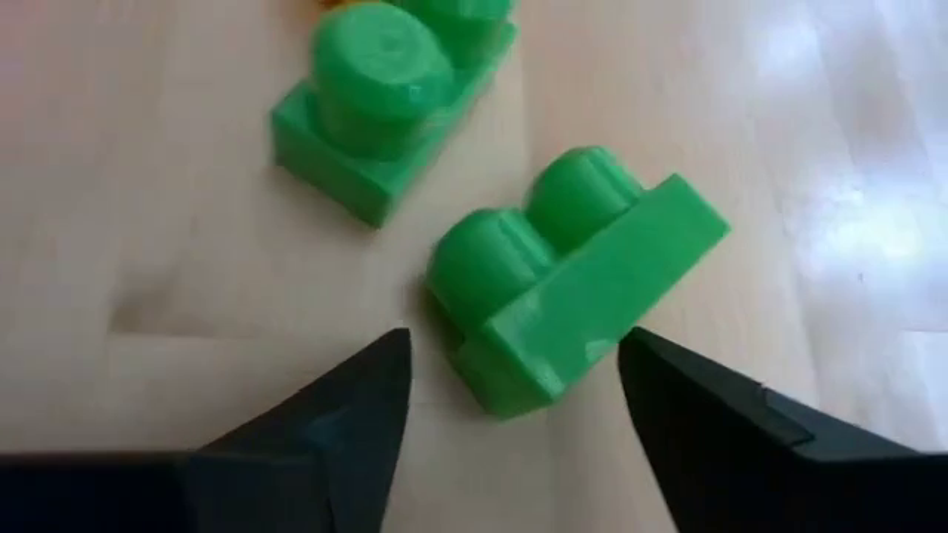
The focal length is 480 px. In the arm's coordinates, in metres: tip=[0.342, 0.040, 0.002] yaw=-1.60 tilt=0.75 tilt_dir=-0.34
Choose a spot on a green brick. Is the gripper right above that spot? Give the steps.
Green brick: pixel (576, 274)
Spot straight below the gripper: (510, 349)
Offset right in the image: about 0.004 m
Offset up in the image: about 0.010 m
Image right, in the arm's axes = (cos(yaw), sin(yaw)) = (cos(-1.60), sin(-1.60)) = (-0.029, -1.000)
Image up, in the arm's axes = (-sin(yaw), cos(yaw)) = (1.000, -0.029)
Move = offset right * image right + offset up * image up = 0.004 * (-0.029, -1.000) + 0.010 * (1.000, -0.029) = (0.010, -0.004) m
Goal = tip + move = (0.342, 0.040) + (0.010, -0.004) = (0.352, 0.036) m
Distance to move = sqrt(0.010^2 + (-0.004)^2) = 0.011 m
Lined up (within 0.02 m)? 0.011 < 0.02, so yes
